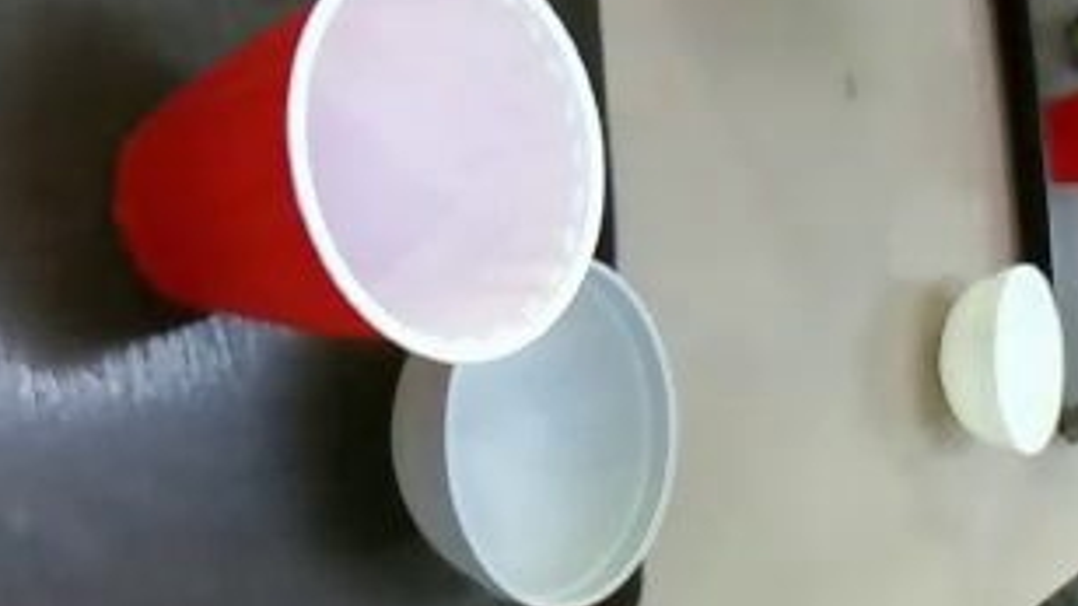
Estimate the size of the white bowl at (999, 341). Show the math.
True span ~ 10.5 cm
Opposite edges: (1001, 274), (1001, 446)
Apparent span = 446 - 274 = 172 px
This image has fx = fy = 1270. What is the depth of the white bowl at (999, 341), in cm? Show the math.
Distance from the camera = focal length * true span / apparent span = 1270 * 10.5 / 172 = 77.5 cm
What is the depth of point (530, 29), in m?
0.313
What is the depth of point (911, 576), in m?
0.729
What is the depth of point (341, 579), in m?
0.410
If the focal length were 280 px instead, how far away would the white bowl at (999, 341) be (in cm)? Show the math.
Distance from the camera = focal length * true span / apparent span = 280 * 10.5 / 172 = 17.1 cm
